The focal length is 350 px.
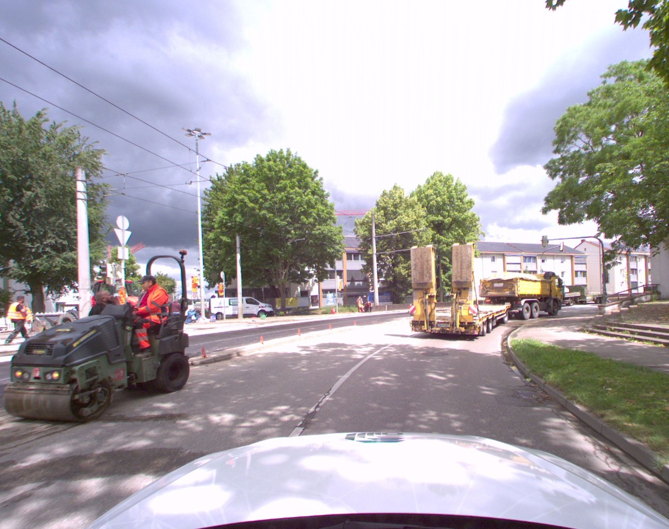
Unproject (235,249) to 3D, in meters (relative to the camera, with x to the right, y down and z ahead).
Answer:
(-9.79, -1.33, 37.04)

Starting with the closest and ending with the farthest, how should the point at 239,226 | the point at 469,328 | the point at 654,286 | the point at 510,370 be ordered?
the point at 510,370
the point at 469,328
the point at 654,286
the point at 239,226

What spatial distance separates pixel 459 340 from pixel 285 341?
6189mm

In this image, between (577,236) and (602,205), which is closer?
(602,205)

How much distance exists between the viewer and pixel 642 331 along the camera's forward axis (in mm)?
9601

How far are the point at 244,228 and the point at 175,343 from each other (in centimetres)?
2691

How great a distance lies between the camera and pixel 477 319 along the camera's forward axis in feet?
40.0

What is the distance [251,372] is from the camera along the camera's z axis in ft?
24.8

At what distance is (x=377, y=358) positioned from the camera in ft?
28.9

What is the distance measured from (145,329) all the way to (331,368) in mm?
3630

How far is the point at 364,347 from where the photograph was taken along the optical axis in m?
10.9

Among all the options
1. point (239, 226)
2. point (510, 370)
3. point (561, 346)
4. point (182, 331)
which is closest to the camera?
point (182, 331)

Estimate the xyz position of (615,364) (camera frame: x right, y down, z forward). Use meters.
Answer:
(5.17, 1.80, 5.93)

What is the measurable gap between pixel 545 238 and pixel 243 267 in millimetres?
25640

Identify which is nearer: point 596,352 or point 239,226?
point 596,352

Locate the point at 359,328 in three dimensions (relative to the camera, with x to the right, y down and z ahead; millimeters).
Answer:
(1299, 3241, 17851)

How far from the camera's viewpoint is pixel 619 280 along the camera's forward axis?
6453cm

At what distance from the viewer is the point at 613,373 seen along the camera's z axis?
5190 mm

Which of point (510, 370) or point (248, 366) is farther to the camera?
point (248, 366)

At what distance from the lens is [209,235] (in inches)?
1434

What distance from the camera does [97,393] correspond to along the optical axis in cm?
493

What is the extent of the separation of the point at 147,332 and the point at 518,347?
8.61 m

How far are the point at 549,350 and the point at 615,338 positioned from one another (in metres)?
3.63
